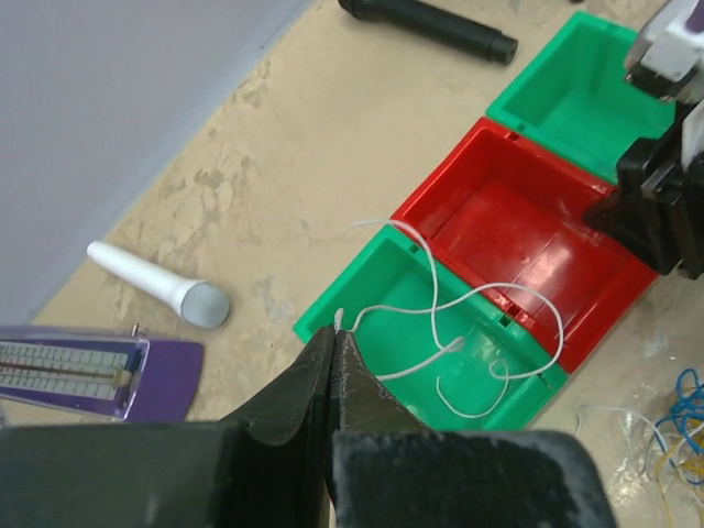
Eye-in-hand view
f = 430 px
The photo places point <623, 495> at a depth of 31 cm.
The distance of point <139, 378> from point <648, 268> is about 44 cm.
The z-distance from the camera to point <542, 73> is 36 cm.
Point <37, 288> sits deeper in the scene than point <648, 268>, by 29 cm.
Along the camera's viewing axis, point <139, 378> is 40 cm out.
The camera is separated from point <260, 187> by 51 cm.
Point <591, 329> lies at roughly 31 cm from the camera.
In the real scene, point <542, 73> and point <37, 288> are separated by 68 cm, point to point.
